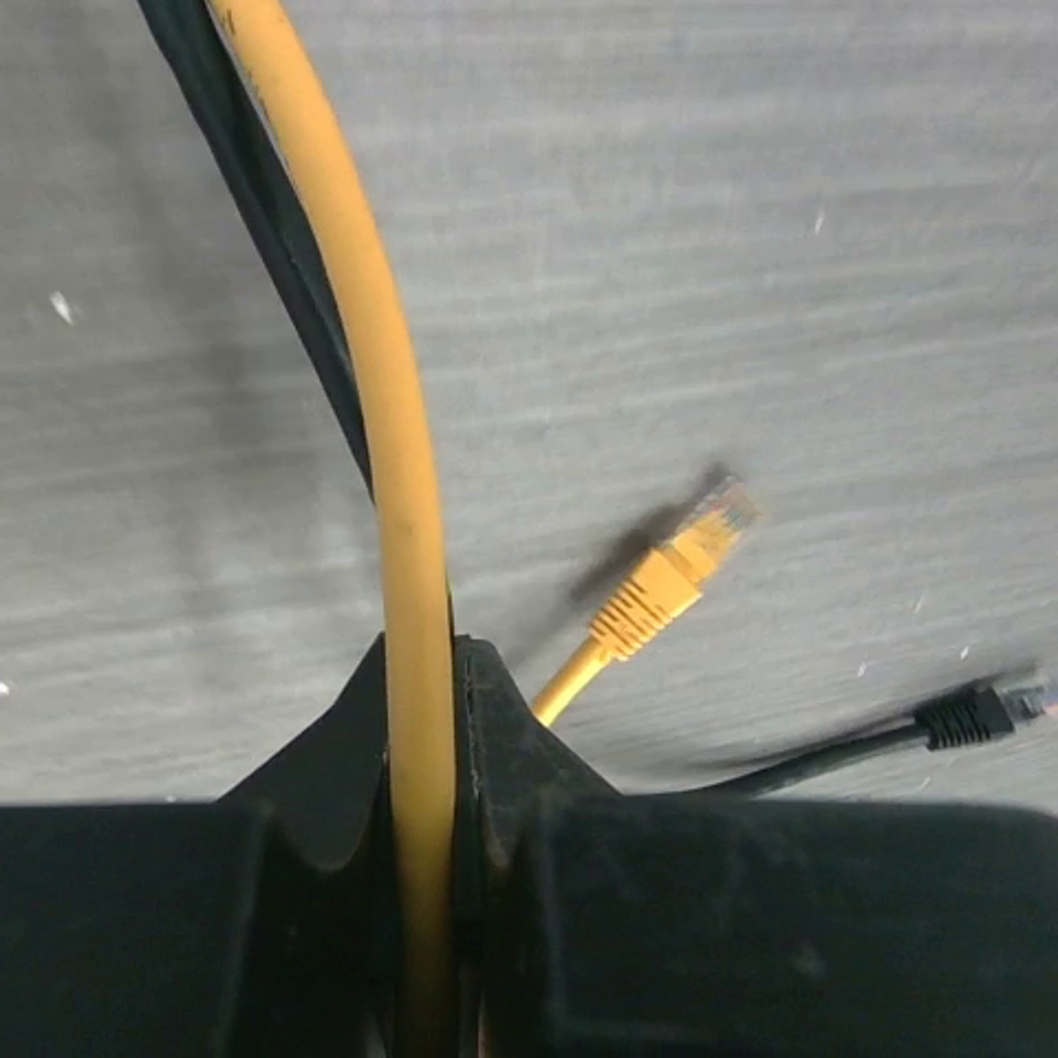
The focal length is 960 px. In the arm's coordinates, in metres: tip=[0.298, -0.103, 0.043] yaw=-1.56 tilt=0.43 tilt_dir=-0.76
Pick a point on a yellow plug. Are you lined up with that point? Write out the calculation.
Yellow plug: pixel (662, 585)
Spot straight below the gripper: (369, 532)
Offset right in the picture ≈ 0.060 m
Offset up in the picture ≈ -0.020 m
Picture right, in the arm's axes = (cos(yaw), sin(yaw)) = (cos(-1.56), sin(-1.56)) = (0.011, -1.000)
Picture up, in the arm's axes = (-sin(yaw), cos(yaw)) = (1.000, 0.011)
Move = offset right × picture right + offset up × picture up = 0.060 × (0.011, -1.000) + (-0.020) × (1.000, 0.011) = (-0.019, -0.060) m
Target = tip + move = (0.298, -0.103) + (-0.019, -0.060) = (0.279, -0.163) m
Length of the move = √((-0.019)² + (-0.060)²) = 0.063 m
Lined up (within 0.02 m)? 0.063 ≥ 0.02, so no
